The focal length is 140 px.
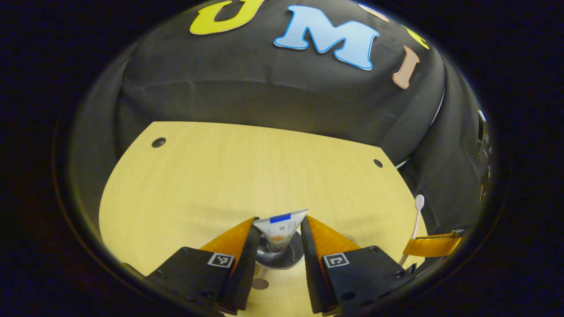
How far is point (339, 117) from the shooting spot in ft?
1.82

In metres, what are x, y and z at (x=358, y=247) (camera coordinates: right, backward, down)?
(0.057, -0.072, 0.074)

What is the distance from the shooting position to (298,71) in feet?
1.33

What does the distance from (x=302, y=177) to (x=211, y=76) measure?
0.53 metres

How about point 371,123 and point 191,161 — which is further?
point 371,123

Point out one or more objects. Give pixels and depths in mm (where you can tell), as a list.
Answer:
- white toothpaste tube (282, 229): 113 mm
- toothbrush (417, 216)
- cup (282, 257)

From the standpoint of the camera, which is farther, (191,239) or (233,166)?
(233,166)

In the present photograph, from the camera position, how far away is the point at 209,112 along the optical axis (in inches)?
19.69

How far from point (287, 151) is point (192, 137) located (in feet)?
1.14

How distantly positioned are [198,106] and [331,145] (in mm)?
600

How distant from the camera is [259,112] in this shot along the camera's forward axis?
524 millimetres

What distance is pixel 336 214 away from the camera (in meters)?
0.32

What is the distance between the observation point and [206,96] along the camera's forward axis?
446 mm

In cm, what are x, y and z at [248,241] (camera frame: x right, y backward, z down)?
(-2.7, -9.2, 7.5)

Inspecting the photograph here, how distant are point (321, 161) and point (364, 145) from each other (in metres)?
0.38

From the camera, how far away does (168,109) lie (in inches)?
17.63

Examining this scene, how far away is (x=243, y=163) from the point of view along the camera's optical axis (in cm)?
38.7

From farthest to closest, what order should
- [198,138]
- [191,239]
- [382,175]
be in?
[382,175]
[198,138]
[191,239]
